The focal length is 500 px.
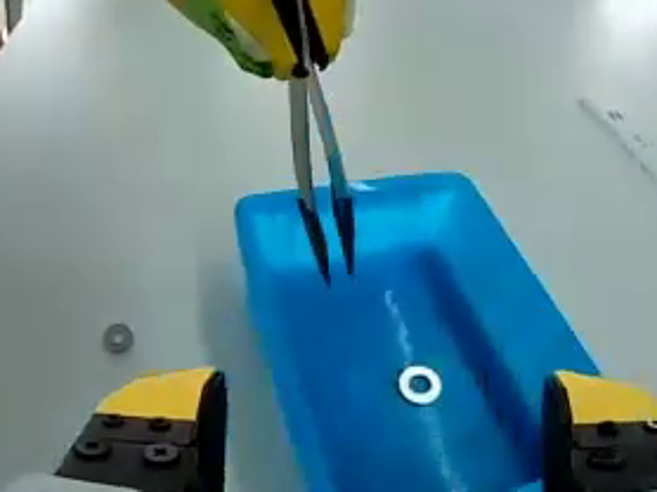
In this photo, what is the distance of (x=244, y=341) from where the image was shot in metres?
0.237

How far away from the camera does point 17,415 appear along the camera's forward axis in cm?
19.1

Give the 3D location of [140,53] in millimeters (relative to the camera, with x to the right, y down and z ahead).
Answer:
(-175, -166, 407)

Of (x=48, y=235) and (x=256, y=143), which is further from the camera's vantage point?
(x=256, y=143)

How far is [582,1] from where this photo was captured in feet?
2.218

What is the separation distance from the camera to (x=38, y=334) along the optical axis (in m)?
0.221

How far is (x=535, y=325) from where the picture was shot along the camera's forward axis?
0.211 metres

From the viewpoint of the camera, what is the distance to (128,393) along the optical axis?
0.328 feet

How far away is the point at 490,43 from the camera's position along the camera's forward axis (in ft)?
1.631

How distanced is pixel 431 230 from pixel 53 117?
28.9 centimetres

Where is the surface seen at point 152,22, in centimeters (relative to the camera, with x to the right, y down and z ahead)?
(-18.6, -21.7, 45.0)

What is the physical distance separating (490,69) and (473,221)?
274mm

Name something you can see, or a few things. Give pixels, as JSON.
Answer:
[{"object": "tweezers", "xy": [303, 136]}]

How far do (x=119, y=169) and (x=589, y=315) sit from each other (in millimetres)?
304

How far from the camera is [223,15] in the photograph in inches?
3.83

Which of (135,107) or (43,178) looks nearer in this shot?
(43,178)

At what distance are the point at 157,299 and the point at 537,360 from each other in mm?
186

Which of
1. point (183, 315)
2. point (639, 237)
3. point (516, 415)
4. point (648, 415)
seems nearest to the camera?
point (648, 415)
